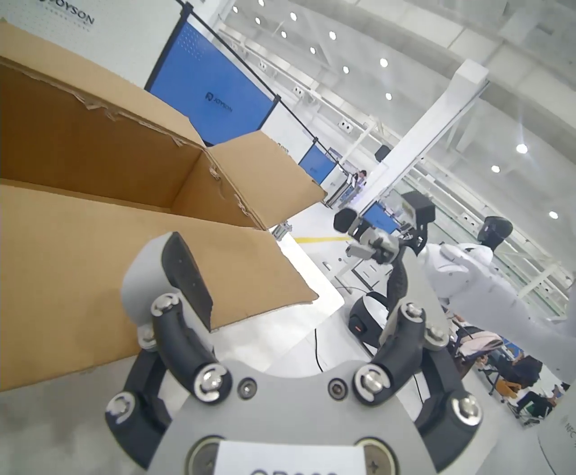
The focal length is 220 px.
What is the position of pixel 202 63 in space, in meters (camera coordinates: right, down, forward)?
(-0.943, -1.805, 2.117)

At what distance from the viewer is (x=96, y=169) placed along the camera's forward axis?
32.0 cm

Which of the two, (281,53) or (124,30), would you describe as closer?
(124,30)

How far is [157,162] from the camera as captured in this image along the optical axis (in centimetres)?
36.8

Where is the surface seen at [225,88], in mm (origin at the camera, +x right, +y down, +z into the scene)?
(-806, -1762, 2462)

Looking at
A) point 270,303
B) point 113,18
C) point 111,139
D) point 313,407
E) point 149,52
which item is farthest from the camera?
point 149,52

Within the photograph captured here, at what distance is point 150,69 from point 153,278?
2734mm

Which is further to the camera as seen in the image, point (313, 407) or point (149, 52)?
point (149, 52)

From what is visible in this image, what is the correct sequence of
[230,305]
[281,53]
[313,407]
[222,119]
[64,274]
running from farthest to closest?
[281,53]
[222,119]
[230,305]
[64,274]
[313,407]

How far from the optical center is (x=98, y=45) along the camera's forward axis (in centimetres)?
153.0

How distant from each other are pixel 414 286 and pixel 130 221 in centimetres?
18.2

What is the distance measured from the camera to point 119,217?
145 mm

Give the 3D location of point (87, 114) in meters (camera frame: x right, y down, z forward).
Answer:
(-0.277, -0.166, 0.268)

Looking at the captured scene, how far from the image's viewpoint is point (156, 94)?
6.800ft

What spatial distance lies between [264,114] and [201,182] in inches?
124.93

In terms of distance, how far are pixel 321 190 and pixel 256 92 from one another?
3.049 m

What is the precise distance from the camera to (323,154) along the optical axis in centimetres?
448.5

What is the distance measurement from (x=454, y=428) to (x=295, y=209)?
0.299 meters

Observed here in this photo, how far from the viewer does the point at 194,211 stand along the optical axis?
0.405m

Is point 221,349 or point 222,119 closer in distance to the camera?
point 221,349

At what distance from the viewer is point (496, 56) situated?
340.0 centimetres

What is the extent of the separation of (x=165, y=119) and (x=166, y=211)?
173mm

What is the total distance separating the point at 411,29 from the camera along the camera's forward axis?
12.748ft
